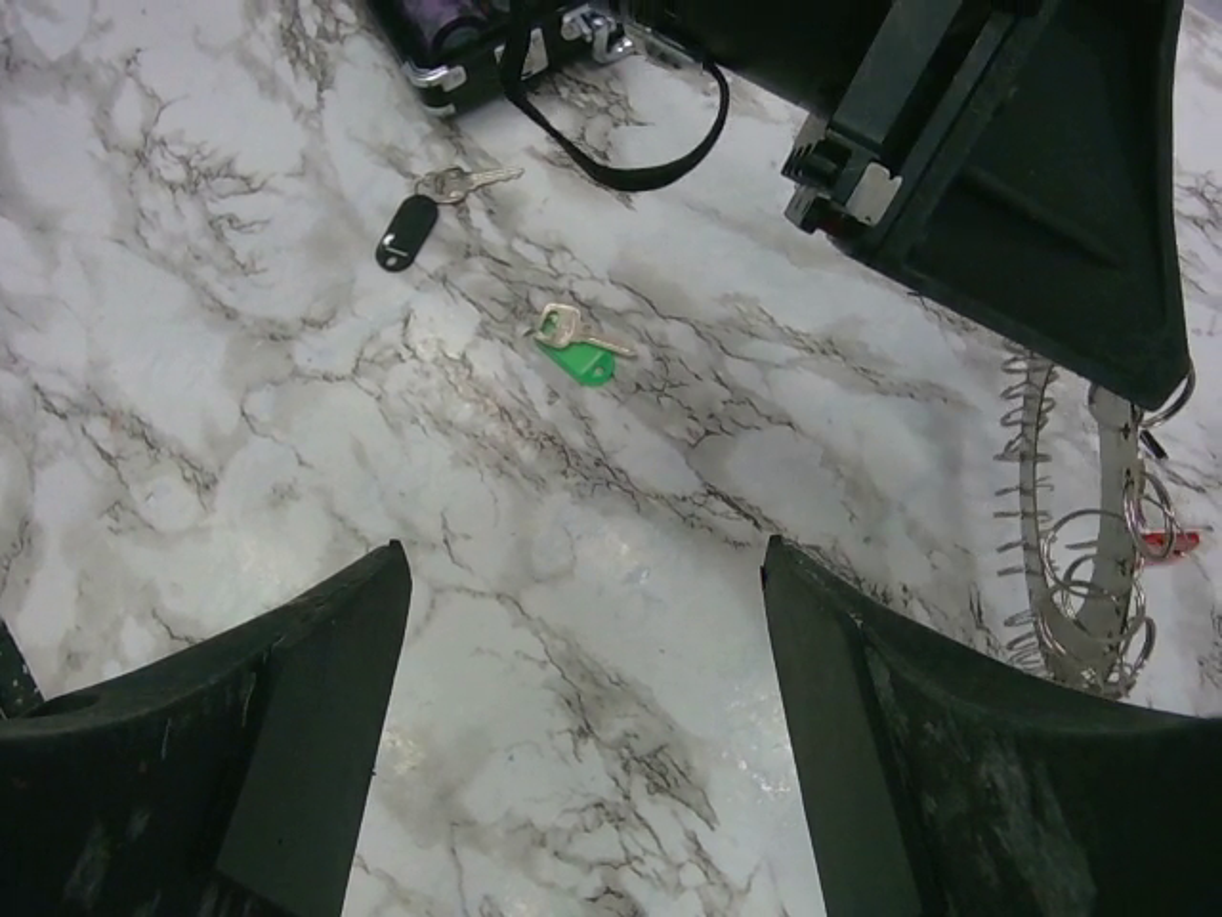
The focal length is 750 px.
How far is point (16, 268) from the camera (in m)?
0.423
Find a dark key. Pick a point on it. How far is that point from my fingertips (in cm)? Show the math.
Where the fingertips would meet: at (585, 562), depth ≈ 14.9 cm
Dark key: at (413, 220), depth ≈ 41.1 cm
Ahead = object depth - fingertip depth = 41.1 - 14.9 = 26.2 cm
Right of the fingertips ≈ -10.5 cm
Down from the fingertips ≈ -15.3 cm
Total distance = sqrt(ahead^2 + right^2 + down^2) = sqrt(26.2^2 + (-10.5)^2 + (-15.3)^2) = 32.1 cm
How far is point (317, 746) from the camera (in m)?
0.104
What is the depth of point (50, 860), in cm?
5.8
